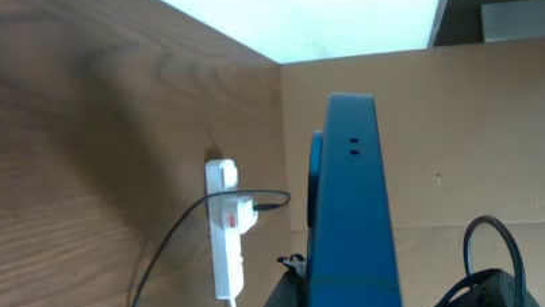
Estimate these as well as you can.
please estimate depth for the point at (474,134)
Approx. 91 centimeters
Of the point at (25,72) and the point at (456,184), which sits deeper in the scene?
The point at (456,184)
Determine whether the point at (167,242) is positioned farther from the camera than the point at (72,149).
Yes
